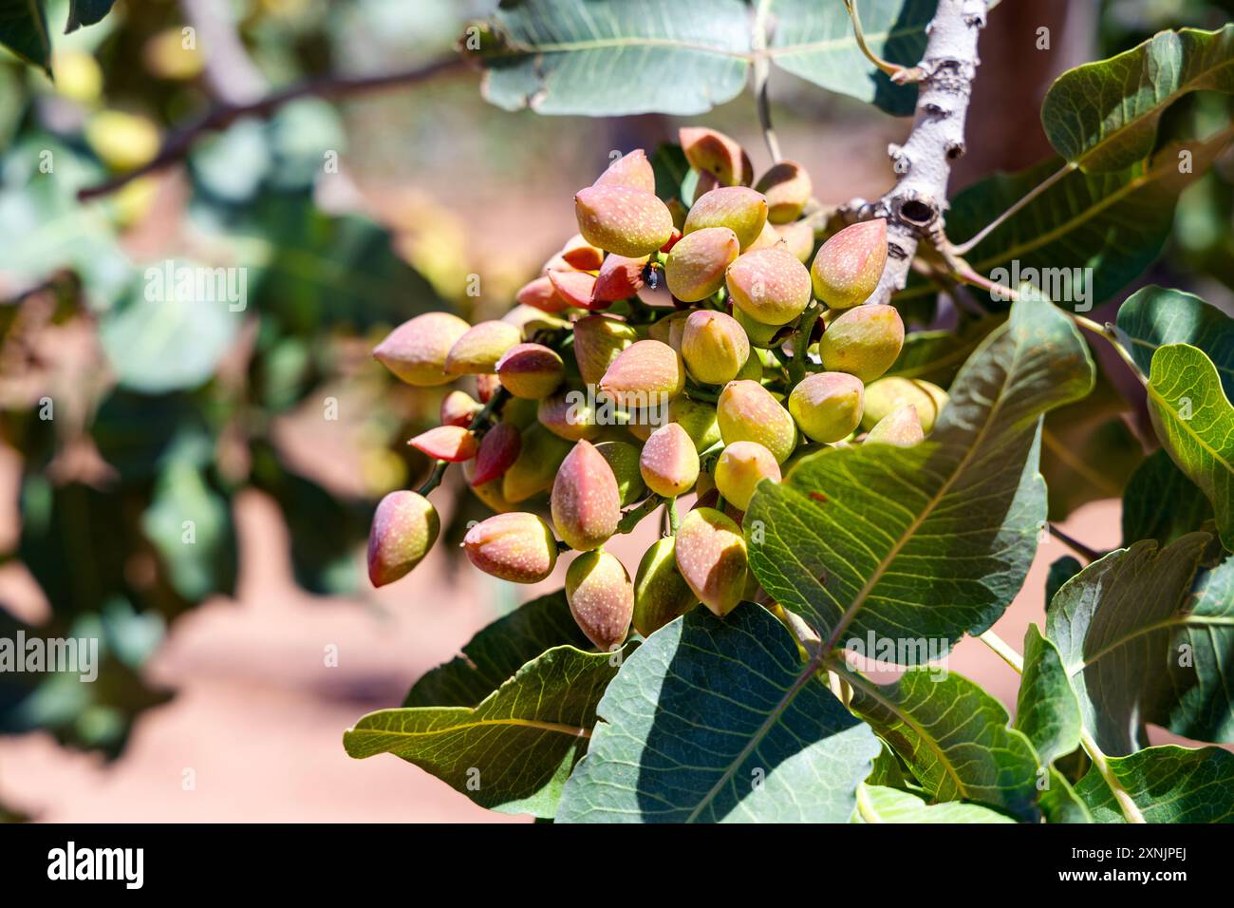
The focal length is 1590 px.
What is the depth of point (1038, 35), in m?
0.554
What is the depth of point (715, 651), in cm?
30.9
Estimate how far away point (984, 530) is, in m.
0.292
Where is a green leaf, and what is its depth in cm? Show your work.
Pixel: (925, 501)
Opposite edges: (802, 614), (1086, 352)
Span in pixels = √((1086 − 802)² + (614 − 352)²) = 386 px
Real span ≈ 7.1 cm
Depth = focal length × real span ÷ span in pixels = 1590 × 7.1 ÷ 386 = 29.2 cm
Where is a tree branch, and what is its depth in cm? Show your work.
Pixel: (263, 110)
Opposite edges: (78, 192), (456, 54)
Span in pixels = √((456 − 78)² + (192 − 54)²) = 402 px
Real span ≈ 15.4 cm
Depth = focal length × real span ÷ span in pixels = 1590 × 15.4 ÷ 402 = 60.9 cm
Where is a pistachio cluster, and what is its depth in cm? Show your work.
Pixel: (655, 386)
Opposite edges: (374, 583), (883, 222)
Span in pixels = √((883 − 374)² + (583 − 222)²) = 624 px
Real span ≈ 12.6 cm
Depth = focal length × real span ÷ span in pixels = 1590 × 12.6 ÷ 624 = 32.1 cm
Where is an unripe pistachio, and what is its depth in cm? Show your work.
Pixel: (712, 558)
Opposite edges: (699, 508), (726, 614)
Span in pixels = √((726 − 699)² + (614 − 508)²) = 109 px
Real span ≈ 2.1 cm
Depth = focal length × real span ÷ span in pixels = 1590 × 2.1 ÷ 109 = 30.6 cm
